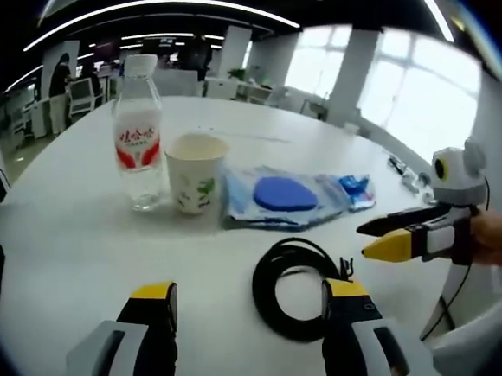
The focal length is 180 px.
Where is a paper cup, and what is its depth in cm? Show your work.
Position in the image: (196, 153)
Endpoints: (184, 212), (200, 133)
Size in pixels = sqrt((200 - 184)^2 + (212 - 133)^2) = 81 px
True size ≈ 9.7 cm
Depth = focal length * true size / size in pixels = 180 * 9.7 / 81 = 21.6 cm
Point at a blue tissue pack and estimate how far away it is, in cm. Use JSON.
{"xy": [270, 198], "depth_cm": 25.8}
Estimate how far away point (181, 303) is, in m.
0.137
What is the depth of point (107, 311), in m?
0.107
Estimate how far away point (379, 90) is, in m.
1.662
